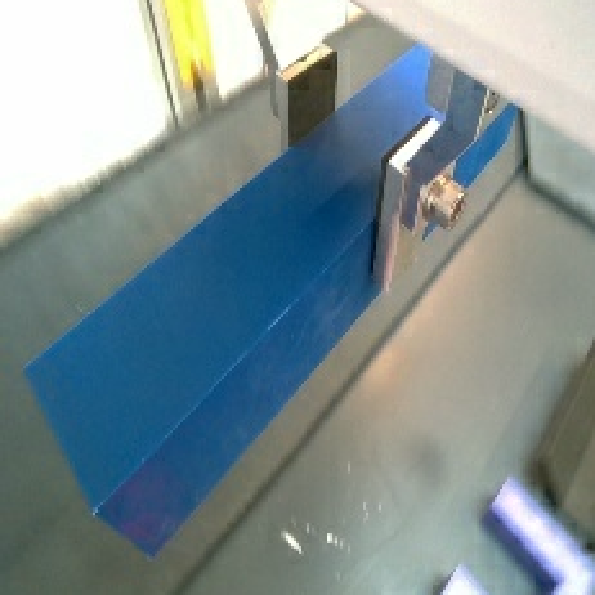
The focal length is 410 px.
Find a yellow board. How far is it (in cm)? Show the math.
Location: (194, 63)
Edge pixels: (170, 28), (206, 22)
Apparent size = √((206 − 170)² + (28 − 22)²) = 36 px
Actual size ≈ 2.8 cm
Distance = focal length × actual size ÷ apparent size = 410 × 2.8 ÷ 36 = 31.9 cm
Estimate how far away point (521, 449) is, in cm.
33.9
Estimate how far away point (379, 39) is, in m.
0.392
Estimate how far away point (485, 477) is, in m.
0.327
